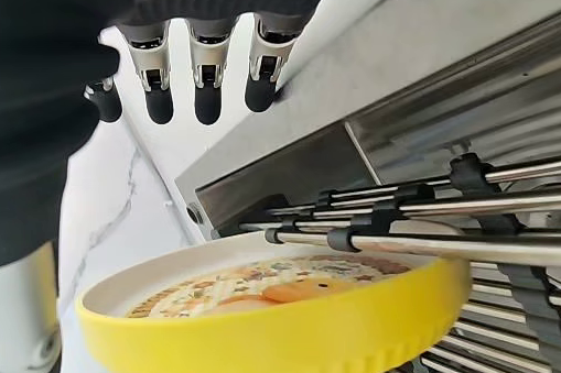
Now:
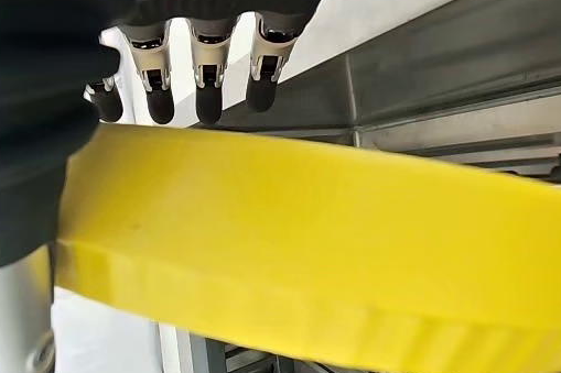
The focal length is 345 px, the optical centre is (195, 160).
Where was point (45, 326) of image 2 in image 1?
on the gripper
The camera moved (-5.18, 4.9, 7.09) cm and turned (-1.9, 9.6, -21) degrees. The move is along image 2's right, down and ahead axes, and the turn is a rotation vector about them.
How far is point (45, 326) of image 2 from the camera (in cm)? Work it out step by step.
In image 1: it moves with the camera, so can't triangulate
Estimated depth ≈ 8.6 cm
